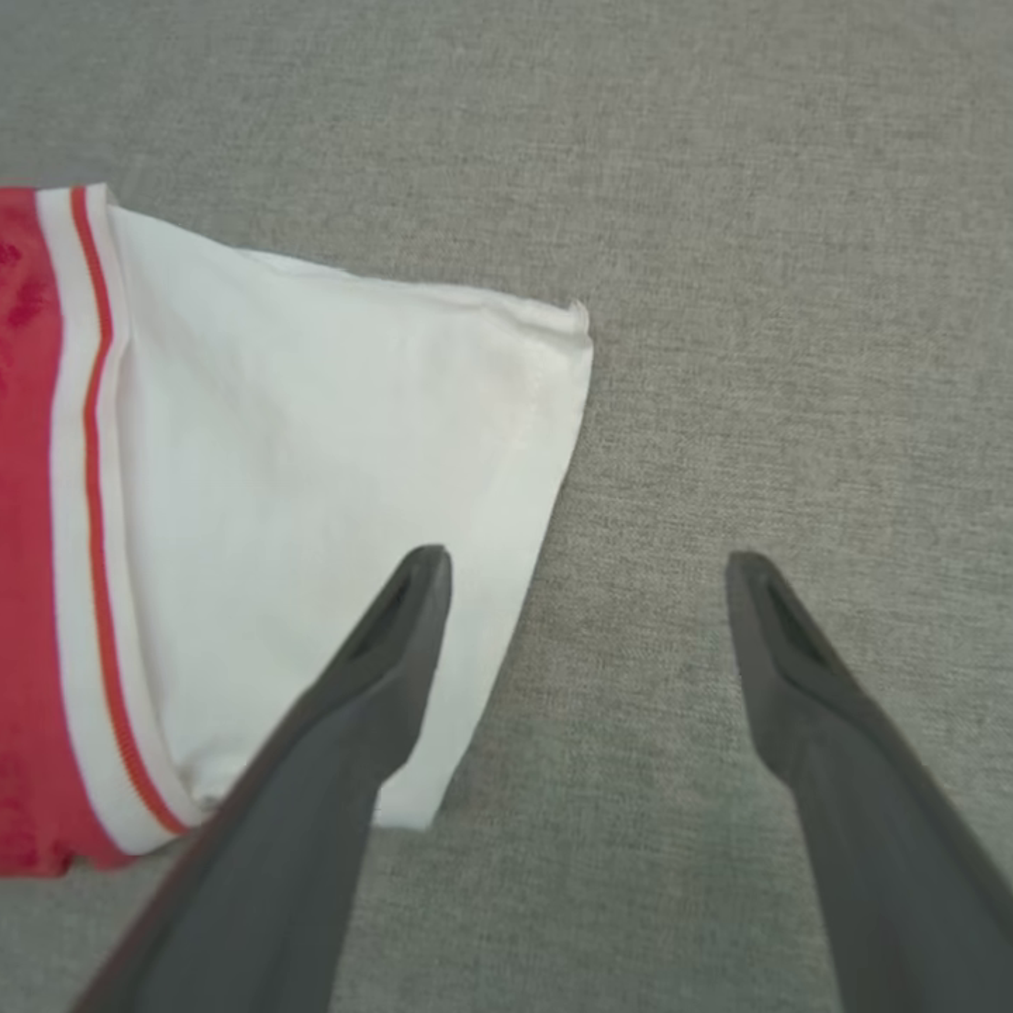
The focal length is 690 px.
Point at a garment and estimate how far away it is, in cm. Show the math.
Location: (71, 441)
Opposite edges: (65, 864), (133, 214)
Span in pixels = sqrt((133 - 65)**2 + (864 - 214)**2) = 654 px
True span ~ 14.7 cm
Distance from the camera = focal length * true span / span in pixels = 690 * 14.7 / 654 = 15.5 cm
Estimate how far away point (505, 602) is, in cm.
14.7
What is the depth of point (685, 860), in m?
0.14
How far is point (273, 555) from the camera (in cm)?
14.8
